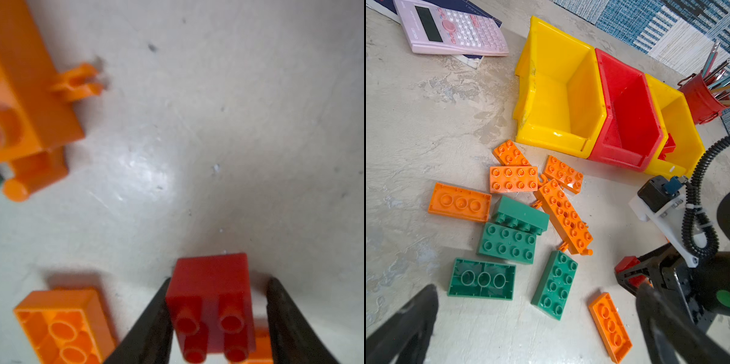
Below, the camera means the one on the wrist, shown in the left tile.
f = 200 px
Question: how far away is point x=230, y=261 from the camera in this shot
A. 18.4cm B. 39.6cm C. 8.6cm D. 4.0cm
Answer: C

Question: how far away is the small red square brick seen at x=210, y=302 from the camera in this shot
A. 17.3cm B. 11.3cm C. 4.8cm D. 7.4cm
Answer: D

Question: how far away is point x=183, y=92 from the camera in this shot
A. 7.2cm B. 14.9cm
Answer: A

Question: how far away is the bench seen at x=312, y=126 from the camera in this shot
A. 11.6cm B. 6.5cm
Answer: B

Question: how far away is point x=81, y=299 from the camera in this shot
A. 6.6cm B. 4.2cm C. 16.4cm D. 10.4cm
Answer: D

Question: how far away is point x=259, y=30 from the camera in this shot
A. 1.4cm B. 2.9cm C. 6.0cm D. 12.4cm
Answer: C

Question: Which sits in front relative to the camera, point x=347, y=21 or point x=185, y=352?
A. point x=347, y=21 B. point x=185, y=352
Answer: A

